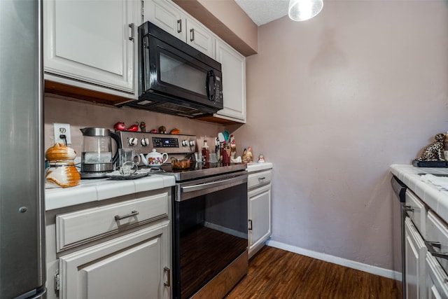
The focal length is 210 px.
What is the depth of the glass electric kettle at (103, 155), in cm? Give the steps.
Endpoints: (100, 127), (100, 177)
Actual span: about 27.9 cm
Span in pixels = 177 - 127 = 50 px
Depth = focal length * actual span / span in pixels = 210 * 27.9 / 50 = 117.2 cm
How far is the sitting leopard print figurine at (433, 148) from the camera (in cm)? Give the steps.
Endpoints: (416, 159), (445, 159)
Actual span: about 18.9 cm
Span in pixels = 445 - 416 = 29 px
Depth = focal length * actual span / span in pixels = 210 * 18.9 / 29 = 136.9 cm
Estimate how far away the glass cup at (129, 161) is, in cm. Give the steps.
Endpoints: (129, 148), (129, 176)
Actual span: about 16.8 cm
Span in pixels = 176 - 148 = 28 px
Depth = focal length * actual span / span in pixels = 210 * 16.8 / 28 = 126.0 cm
